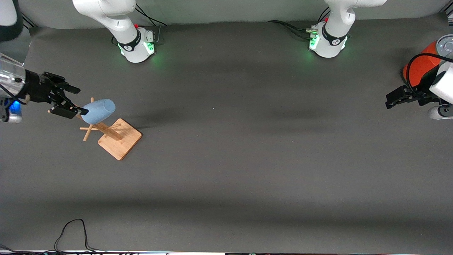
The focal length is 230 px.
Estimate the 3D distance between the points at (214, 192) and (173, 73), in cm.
65.5
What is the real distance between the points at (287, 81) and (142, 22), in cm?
90.6
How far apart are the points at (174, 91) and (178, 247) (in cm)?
72.3
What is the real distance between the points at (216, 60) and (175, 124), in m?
0.410
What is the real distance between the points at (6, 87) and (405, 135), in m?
1.427
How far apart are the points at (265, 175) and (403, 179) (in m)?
0.584
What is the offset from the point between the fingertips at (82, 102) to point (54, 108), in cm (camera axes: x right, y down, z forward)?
0.0, 2.9, -11.7
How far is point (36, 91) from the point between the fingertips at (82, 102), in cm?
14.6
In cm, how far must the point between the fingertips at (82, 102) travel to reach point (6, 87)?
20.5
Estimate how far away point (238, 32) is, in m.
1.301
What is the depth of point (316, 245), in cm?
92.1
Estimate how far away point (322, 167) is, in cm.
102.5
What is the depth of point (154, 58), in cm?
127.0
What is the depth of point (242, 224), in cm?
96.4
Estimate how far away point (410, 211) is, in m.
0.944
